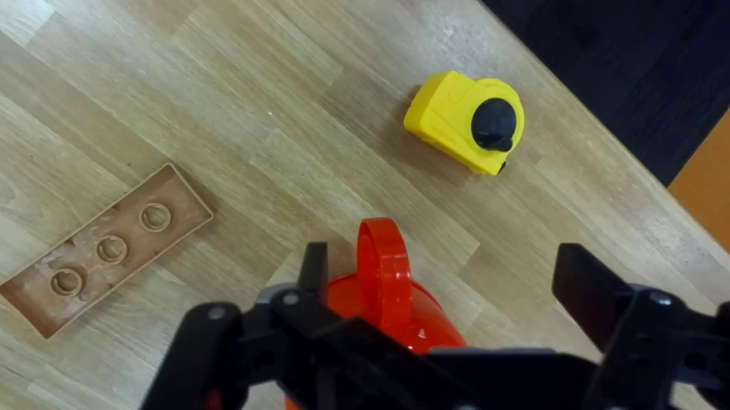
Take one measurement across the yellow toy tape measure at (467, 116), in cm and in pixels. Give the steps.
Actual span ≈ 5.2 cm
Edges: (446, 152), (492, 78)
Span in pixels = √((492 − 446)² + (152 − 78)²) = 87 px
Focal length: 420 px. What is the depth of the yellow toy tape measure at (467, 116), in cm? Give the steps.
Distance = focal length × actual span / span in pixels = 420 × 5.2 / 87 = 25.1 cm
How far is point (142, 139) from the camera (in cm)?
24.5
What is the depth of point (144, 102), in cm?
24.4
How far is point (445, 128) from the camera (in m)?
0.241
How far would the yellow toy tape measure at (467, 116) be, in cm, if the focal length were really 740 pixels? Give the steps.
Distance = focal length × actual span / span in pixels = 740 × 5.2 / 87 = 44.2 cm
